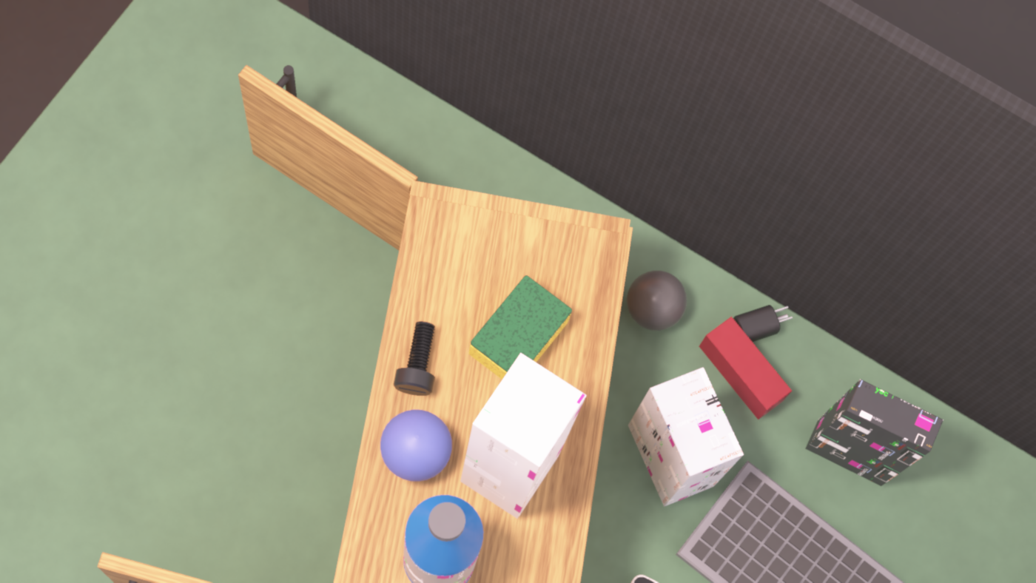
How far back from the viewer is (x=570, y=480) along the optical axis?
1.555 meters

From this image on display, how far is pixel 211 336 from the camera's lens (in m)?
1.786

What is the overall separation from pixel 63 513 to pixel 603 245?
63.2cm

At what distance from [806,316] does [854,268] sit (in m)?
0.233

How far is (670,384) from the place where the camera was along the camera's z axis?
164.5cm

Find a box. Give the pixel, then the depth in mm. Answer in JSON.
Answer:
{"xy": [519, 435], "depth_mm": 1330}

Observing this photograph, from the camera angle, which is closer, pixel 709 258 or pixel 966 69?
pixel 966 69

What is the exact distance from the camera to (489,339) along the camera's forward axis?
5.093ft

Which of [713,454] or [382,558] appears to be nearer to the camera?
[382,558]

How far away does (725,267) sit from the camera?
2477 mm

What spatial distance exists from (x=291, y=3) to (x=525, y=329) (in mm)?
1546

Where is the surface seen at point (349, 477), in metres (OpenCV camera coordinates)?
(-0.180, 0.199, 1.749)

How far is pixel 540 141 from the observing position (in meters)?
2.468

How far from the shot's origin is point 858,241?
216.7 cm

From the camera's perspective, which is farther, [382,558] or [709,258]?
[709,258]

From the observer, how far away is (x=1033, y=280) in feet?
6.561

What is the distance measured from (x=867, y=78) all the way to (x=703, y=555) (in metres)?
0.562

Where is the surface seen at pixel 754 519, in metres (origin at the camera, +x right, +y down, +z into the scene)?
(0.253, 0.245, 1.752)

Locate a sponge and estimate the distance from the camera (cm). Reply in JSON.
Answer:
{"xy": [519, 327], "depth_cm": 155.9}
